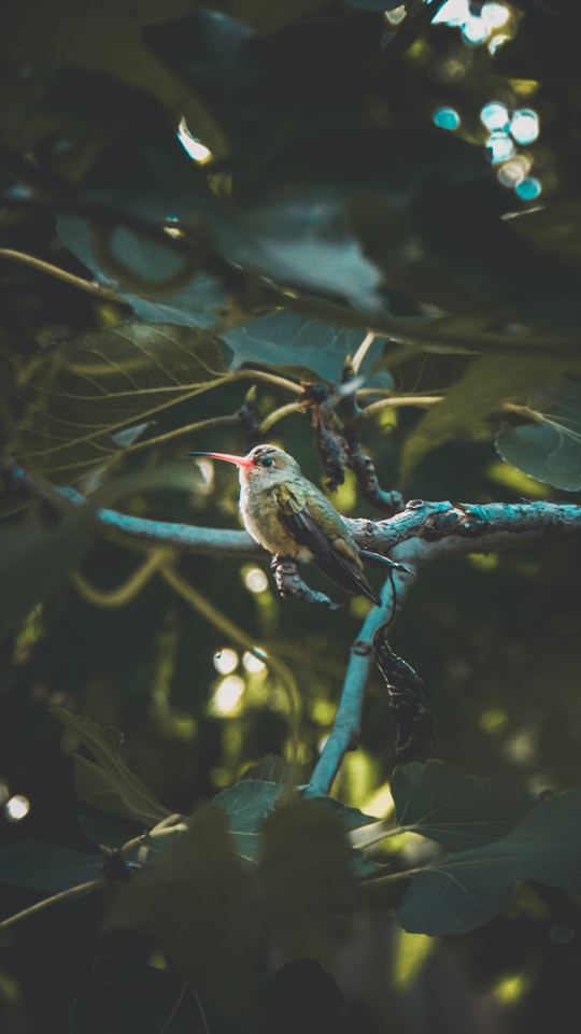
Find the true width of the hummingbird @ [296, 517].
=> About 2.8 cm.
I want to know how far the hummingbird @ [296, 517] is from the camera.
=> About 53.0 cm.
